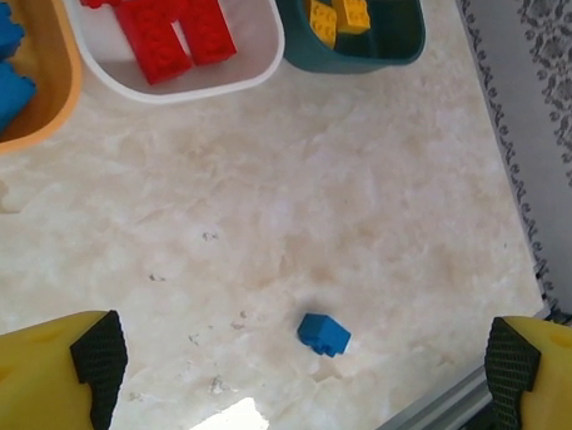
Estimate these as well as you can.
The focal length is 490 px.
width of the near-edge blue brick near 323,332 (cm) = 4.3
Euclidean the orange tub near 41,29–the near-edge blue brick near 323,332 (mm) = 309
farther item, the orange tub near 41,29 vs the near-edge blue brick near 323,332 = near-edge blue brick
